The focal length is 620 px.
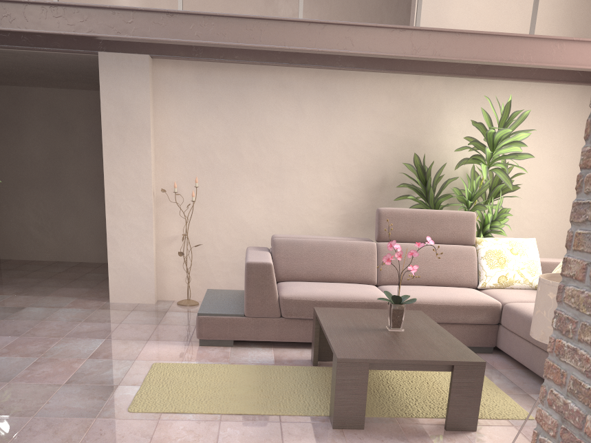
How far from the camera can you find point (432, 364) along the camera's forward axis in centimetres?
284

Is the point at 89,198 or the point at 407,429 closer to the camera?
the point at 407,429

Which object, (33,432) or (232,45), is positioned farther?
(232,45)

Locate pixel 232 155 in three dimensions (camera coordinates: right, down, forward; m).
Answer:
(-0.55, -0.55, 5.77)

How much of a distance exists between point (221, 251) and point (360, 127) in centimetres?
164

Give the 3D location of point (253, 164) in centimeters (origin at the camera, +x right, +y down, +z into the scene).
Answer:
(-37, -48, 579)

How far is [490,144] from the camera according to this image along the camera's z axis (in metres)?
5.27

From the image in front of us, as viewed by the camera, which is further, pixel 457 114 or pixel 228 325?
pixel 457 114

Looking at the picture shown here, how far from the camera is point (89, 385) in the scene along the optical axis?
129 inches

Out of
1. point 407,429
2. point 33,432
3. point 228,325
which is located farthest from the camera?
point 228,325

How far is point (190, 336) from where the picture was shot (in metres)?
4.47

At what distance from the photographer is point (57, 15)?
4.94m

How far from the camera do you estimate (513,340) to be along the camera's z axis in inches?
160

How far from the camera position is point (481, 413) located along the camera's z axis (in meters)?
3.10

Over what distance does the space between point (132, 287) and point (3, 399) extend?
2594mm

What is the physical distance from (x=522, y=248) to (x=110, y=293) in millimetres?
3502

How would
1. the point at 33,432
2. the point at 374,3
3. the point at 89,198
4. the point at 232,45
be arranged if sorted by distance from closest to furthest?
the point at 33,432
the point at 232,45
the point at 374,3
the point at 89,198

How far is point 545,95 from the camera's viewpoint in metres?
5.92

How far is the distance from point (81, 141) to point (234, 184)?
10.2 feet

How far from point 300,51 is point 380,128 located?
44.4 inches

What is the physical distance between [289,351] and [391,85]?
2.73 metres

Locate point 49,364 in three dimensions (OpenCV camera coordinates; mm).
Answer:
(-1466, 836, 3636)

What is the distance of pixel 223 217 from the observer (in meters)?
5.80
